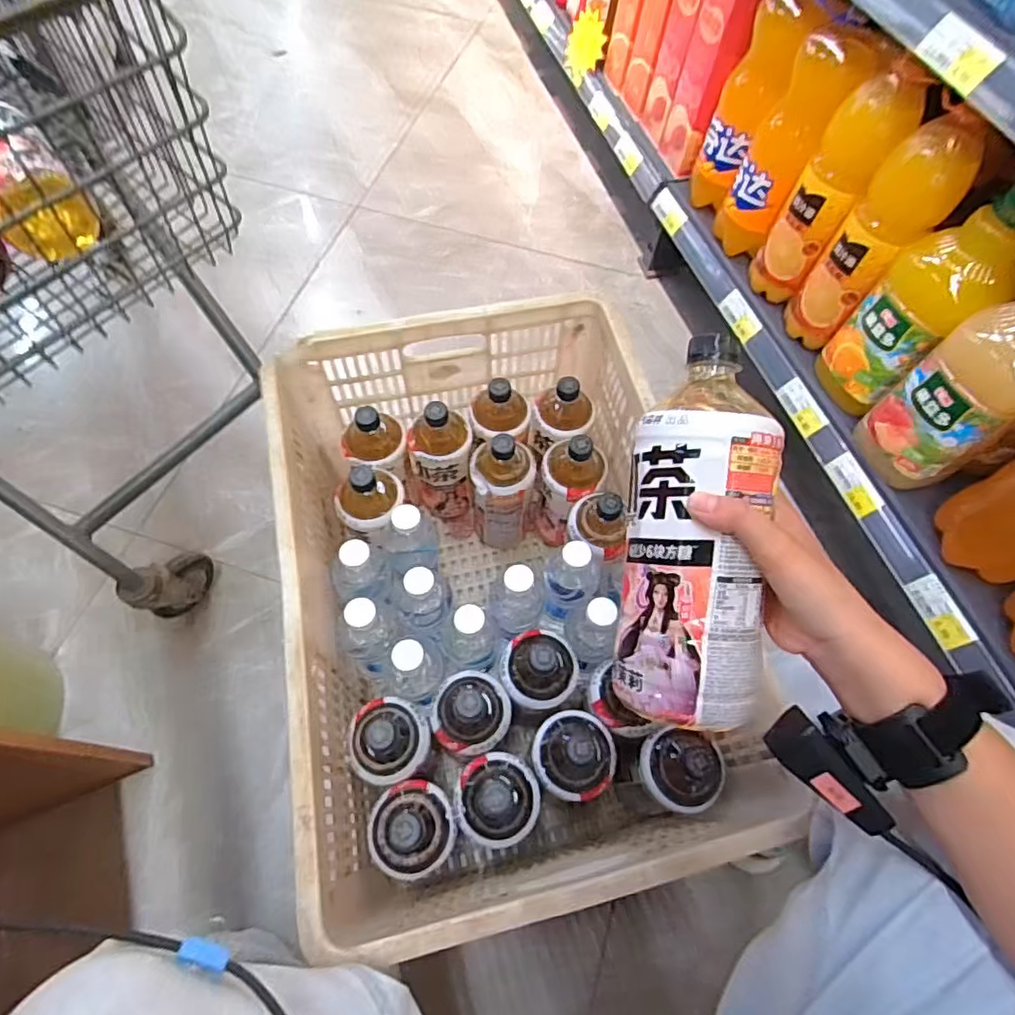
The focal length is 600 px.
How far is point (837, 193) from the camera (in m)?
0.762
